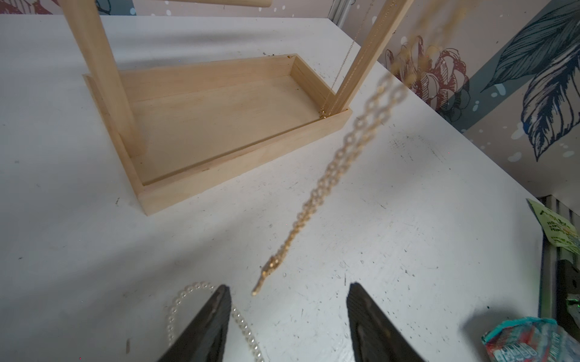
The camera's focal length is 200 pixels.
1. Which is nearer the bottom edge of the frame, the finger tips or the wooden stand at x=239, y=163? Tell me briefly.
The finger tips are nearer the bottom of the frame than the wooden stand at x=239, y=163.
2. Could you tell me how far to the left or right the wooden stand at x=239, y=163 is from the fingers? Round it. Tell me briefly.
Approximately 5 centimetres to the left.
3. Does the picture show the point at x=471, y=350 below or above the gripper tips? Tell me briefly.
The point at x=471, y=350 appears below the gripper tips in the picture.
